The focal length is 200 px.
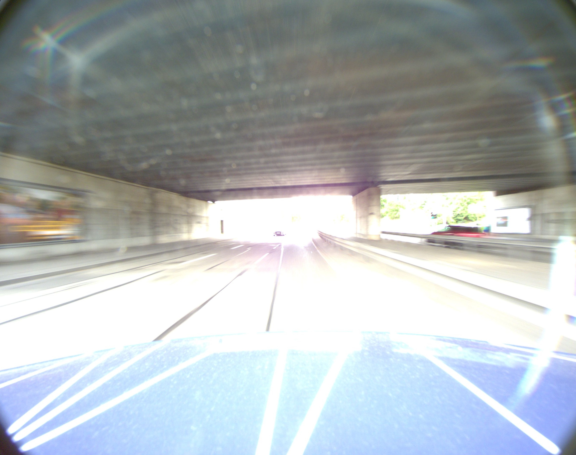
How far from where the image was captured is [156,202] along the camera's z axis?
1733 cm

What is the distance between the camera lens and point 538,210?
18972 millimetres

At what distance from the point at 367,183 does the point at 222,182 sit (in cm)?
1295

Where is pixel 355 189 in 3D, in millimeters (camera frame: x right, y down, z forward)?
(7161, -4355, 21752)

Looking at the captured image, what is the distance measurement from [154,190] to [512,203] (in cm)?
3513

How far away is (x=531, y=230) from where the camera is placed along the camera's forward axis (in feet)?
63.8

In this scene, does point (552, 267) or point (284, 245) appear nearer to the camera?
point (552, 267)

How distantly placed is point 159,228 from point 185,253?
6.26 meters

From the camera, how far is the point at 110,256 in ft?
37.8

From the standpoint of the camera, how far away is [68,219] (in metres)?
10.9

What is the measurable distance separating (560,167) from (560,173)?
475cm

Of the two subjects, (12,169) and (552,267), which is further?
(12,169)

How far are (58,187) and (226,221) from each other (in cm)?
2400

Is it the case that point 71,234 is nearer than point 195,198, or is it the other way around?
point 71,234

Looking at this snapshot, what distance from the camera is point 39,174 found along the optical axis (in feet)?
32.0

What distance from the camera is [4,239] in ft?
28.0

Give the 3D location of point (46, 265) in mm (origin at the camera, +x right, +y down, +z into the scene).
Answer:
(-10560, 1546, 8798)

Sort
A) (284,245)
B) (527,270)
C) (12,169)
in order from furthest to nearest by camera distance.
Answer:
(284,245), (12,169), (527,270)

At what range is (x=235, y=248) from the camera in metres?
16.4

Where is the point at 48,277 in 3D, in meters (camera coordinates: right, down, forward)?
(-8.33, 1.66, 6.99)

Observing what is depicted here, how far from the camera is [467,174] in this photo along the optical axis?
49.1ft

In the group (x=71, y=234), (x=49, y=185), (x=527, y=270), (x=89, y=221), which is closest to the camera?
(x=527, y=270)

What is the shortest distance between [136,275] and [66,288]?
182 centimetres
